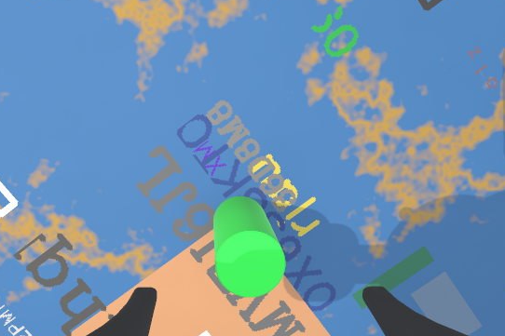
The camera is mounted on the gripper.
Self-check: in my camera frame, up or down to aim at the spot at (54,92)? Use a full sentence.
In the wrist camera frame, the gripper points at the spot at (54,92) by going up.
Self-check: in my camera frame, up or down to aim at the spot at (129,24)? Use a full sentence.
In the wrist camera frame, the gripper points at the spot at (129,24) by going up.
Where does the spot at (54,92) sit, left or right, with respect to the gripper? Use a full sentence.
The lateral correction needed for the spot at (54,92) is to the left.
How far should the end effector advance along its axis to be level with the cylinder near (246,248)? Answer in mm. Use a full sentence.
The approach depth from the fingertips to the cylinder near (246,248) is about 35 mm.
